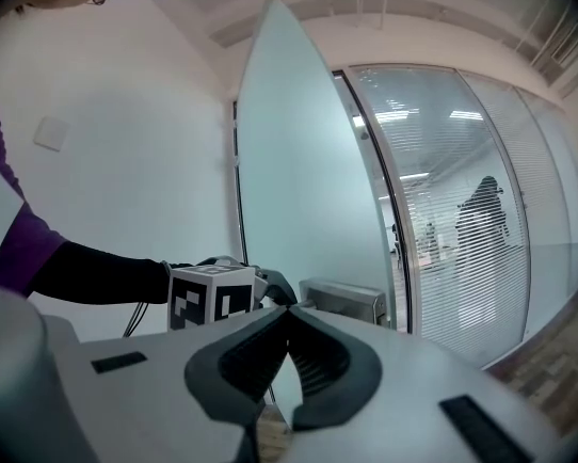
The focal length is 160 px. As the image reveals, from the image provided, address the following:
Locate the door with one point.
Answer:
(302,166)

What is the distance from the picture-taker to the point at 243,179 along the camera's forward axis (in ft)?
3.27

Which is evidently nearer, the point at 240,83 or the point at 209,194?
the point at 209,194

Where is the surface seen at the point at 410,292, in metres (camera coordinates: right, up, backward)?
(0.629, -0.325, -0.698)

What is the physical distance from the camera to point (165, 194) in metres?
0.55

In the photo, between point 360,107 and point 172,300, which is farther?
point 360,107

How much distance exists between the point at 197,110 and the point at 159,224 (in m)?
0.72

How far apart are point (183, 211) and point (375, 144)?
107.0 cm

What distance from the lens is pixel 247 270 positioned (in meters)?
0.17

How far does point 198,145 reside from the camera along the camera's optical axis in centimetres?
74.6

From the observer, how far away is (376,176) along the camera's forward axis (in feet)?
2.62

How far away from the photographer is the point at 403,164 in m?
0.75

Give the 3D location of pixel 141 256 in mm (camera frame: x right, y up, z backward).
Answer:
(-489, -88, -421)

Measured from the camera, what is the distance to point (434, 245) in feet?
2.24

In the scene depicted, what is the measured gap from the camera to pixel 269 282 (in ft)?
0.75

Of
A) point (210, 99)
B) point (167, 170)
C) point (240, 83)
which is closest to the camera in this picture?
point (167, 170)

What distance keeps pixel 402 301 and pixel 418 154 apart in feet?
2.75

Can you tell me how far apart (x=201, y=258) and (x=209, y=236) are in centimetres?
13.1
